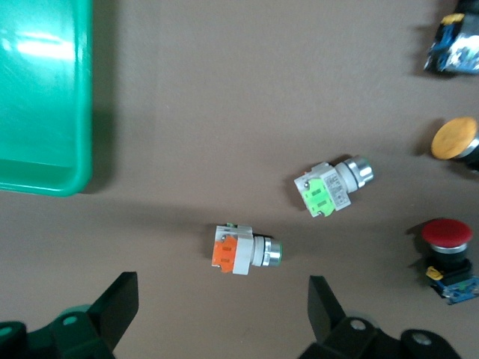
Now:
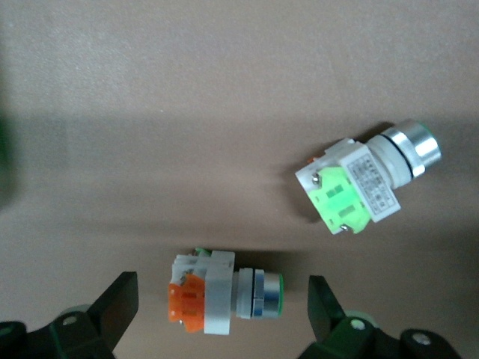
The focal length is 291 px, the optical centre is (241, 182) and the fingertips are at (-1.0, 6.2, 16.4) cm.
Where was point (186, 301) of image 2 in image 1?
[224, 252]
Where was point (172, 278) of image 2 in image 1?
[215, 238]
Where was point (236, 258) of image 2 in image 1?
[252, 230]
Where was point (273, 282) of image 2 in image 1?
[276, 245]
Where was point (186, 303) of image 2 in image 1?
[224, 253]
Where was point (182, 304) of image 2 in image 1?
[221, 254]
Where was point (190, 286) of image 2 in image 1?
[228, 243]
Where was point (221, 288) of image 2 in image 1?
[246, 245]
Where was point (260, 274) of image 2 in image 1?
[267, 240]
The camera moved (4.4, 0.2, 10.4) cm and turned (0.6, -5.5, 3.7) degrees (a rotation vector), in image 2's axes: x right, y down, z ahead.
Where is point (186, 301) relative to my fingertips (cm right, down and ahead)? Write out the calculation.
Same point in image 1: (224, 252)
Lens distortion: small
With the camera's turn undone = (224, 252) rotated by (-0.6, 5.5, -3.7) degrees = (257, 255)
Disparity in x = 257 - 186 = 71 px
Pixels from centre = 257 - 241 = 16 px
Depth = (focal length * move right - pixels from centre * move ahead) / disparity = (291 * 4.4 - 16 * 10.4) / 71 = (1280.4 - 166.4) / 71 = 1114 / 71 = 15.7 cm
Right of the camera = (x - centre x) * depth / focal length = (186 - 241) * 15.7 / 291 = -3.0 cm
Down from the camera = (y - centre y) * depth / focal length = (301 - 182) * 15.7 / 291 = 6.4 cm
From the fingertips = (right, down, depth) - fingertips = (-3.0, 6.4, 15.7) - (-1.0, 6.2, 16.4) = (-2.0, 0.2, -0.7) cm
Would the fingertips close on that exact spot? yes
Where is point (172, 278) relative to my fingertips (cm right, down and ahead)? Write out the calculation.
Same point in image 1: (215, 238)
Lens distortion: small
With the camera's turn undone = (215, 238) rotated by (-0.6, 5.5, -3.7) degrees = (247, 242)
Disparity in x = 247 - 172 = 75 px
Pixels from centre = 247 - 241 = 6 px
Depth = (focal length * move right - pixels from centre * move ahead) / disparity = (291 * 4.4 - 6 * 10.4) / 75 = (1280.4 - 62.4) / 75 = 1218 / 75 = 16.2 cm
Right of the camera = (x - centre x) * depth / focal length = (172 - 241) * 16.2 / 291 = -3.8 cm
Down from the camera = (y - centre y) * depth / focal length = (278 - 182) * 16.2 / 291 = 5.3 cm
From the fingertips = (right, down, depth) - fingertips = (-3.8, 5.3, 16.2) - (-1.0, 6.2, 16.4) = (-2.8, -0.9, -0.2) cm
Would the fingertips close on that exact spot? maybe
